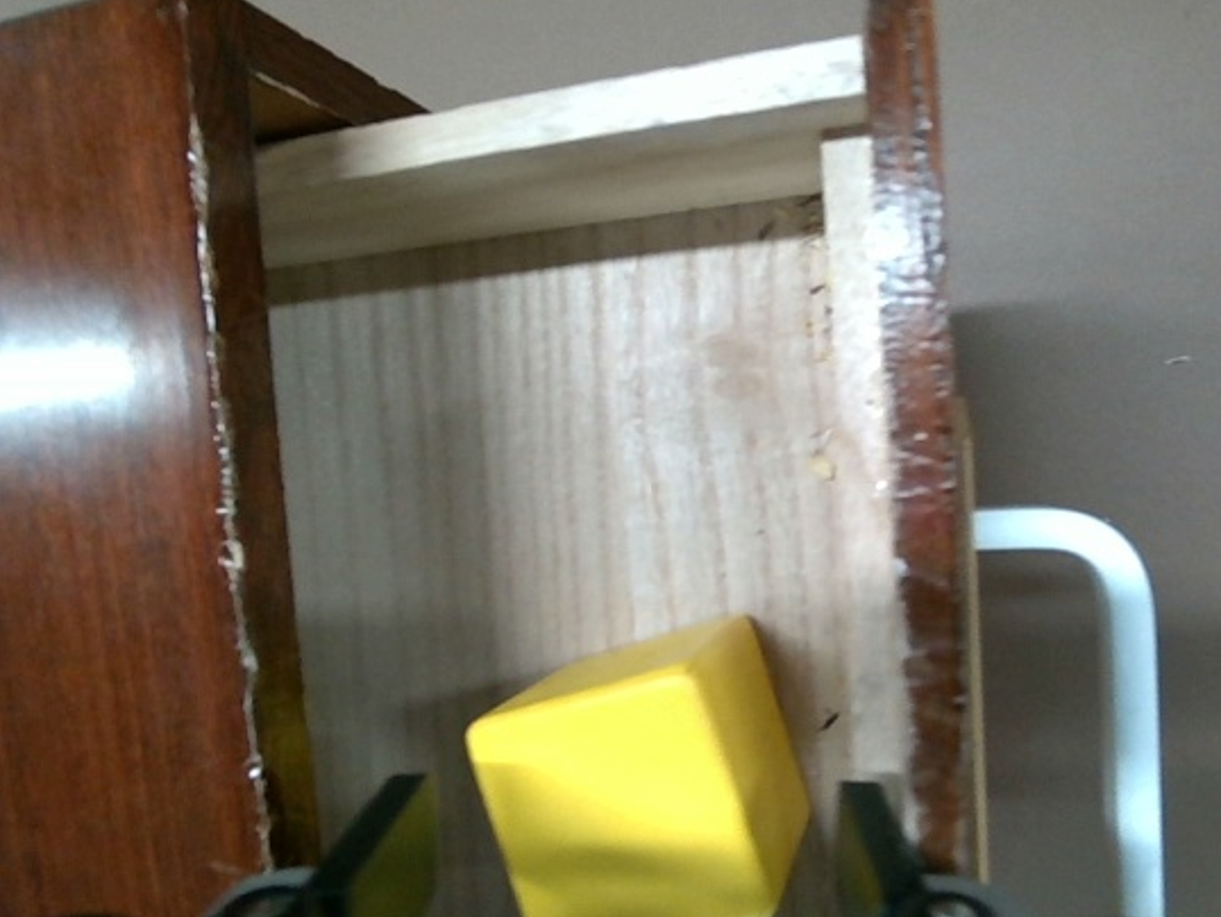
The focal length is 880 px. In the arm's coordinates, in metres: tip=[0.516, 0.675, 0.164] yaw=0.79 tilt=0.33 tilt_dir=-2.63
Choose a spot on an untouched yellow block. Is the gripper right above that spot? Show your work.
Untouched yellow block: pixel (638, 777)
Spot straight below the gripper: (644, 818)
Offset right in the image ≈ 0.003 m
Offset up in the image ≈ 0.011 m
Image right, in the arm's axes = (cos(yaw), sin(yaw)) = (cos(0.79), sin(0.79)) = (0.704, 0.710)
Image up, in the arm's axes = (-sin(yaw), cos(yaw)) = (-0.710, 0.704)
Move = offset right × image right + offset up × image up = 0.003 × (0.704, 0.710) + 0.011 × (-0.710, 0.704) = (-0.006, 0.010) m
Target = tip + move = (0.516, 0.675) + (-0.006, 0.010) = (0.510, 0.685) m
Distance to move = √((-0.006)² + 0.010²) = 0.012 m
Lined up (within 0.02 m)? 0.012 < 0.02, so yes
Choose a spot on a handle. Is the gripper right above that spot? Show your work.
Handle: pixel (1017, 527)
Spot straight below the gripper: (644, 818)
Offset right in the image ≈ 0.067 m
Offset up in the image ≈ 0.053 m
Image right, in the arm's axes = (cos(yaw), sin(yaw)) = (cos(0.79), sin(0.79)) = (0.704, 0.710)
Image up, in the arm's axes = (-sin(yaw), cos(yaw)) = (-0.710, 0.704)
Move = offset right × image right + offset up × image up = 0.067 × (0.704, 0.710) + 0.053 × (-0.710, 0.704) = (0.010, 0.085) m
Target = tip + move = (0.516, 0.675) + (0.010, 0.085) = (0.526, 0.760) m
Distance to move = √(0.010² + 0.085²) = 0.086 m
Lined up (within 0.02 m)? 0.086 ≥ 0.02, so no
